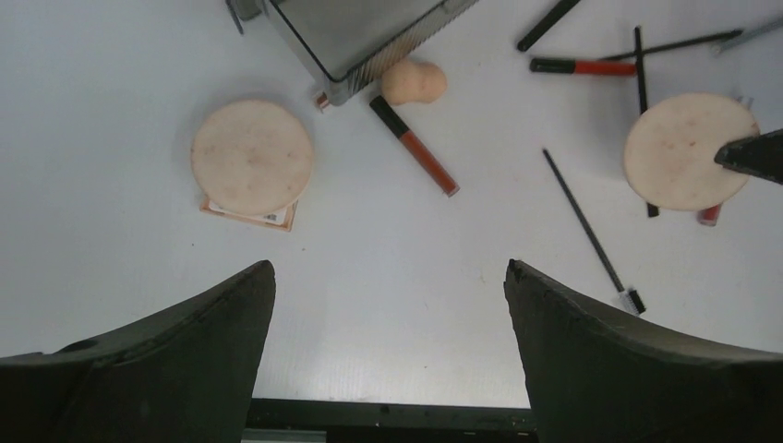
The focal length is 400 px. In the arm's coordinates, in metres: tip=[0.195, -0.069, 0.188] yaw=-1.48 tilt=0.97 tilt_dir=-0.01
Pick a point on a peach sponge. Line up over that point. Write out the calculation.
Peach sponge: at (412, 82)
Going straight down, the gripper lands at: (358, 262)
Error right in the picture ≈ 0.040 m
Error up in the picture ≈ 0.141 m
Picture right, in the arm's axes = (cos(yaw), sin(yaw)) = (cos(-1.48), sin(-1.48)) = (0.091, -0.996)
Picture up, in the arm's axes = (-sin(yaw), cos(yaw)) = (0.996, 0.091)
Move = error right × picture right + error up × picture up = 0.040 × (0.091, -0.996) + 0.141 × (0.996, 0.091) = (0.144, -0.027) m
New position = tip + move = (0.195, -0.069) + (0.144, -0.027) = (0.339, -0.096) m
Distance to move = √(0.144² + (-0.027)²) = 0.147 m
Lined up before moving (within 0.02 m)? 0.147 ≥ 0.02, so no
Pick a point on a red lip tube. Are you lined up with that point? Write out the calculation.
Red lip tube: at (415, 149)
Going straight down, the gripper lands at: (358, 262)
Error right in the picture ≈ 0.048 m
Error up in the picture ≈ 0.094 m
Picture right, in the arm's axes = (cos(yaw), sin(yaw)) = (cos(-1.48), sin(-1.48)) = (0.091, -0.996)
Picture up, in the arm's axes = (-sin(yaw), cos(yaw)) = (0.996, 0.091)
Move = error right × picture right + error up × picture up = 0.048 × (0.091, -0.996) + 0.094 × (0.996, 0.091) = (0.098, -0.039) m
New position = tip + move = (0.195, -0.069) + (0.098, -0.039) = (0.293, -0.108) m
Distance to move = √(0.098² + (-0.039)²) = 0.105 m
Lined up (within 0.02 m)? 0.105 ≥ 0.02, so no
